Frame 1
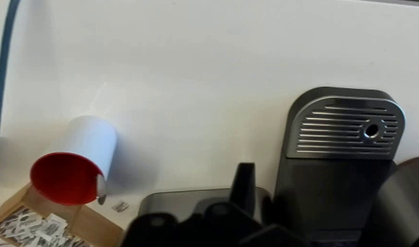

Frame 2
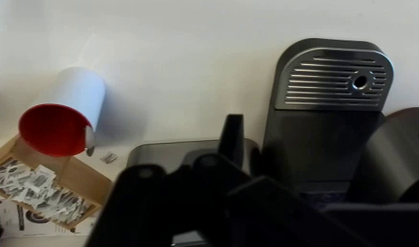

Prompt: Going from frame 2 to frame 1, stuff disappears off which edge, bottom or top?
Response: Bottom.

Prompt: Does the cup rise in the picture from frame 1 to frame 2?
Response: Yes.

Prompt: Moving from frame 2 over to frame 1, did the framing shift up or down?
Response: Up.

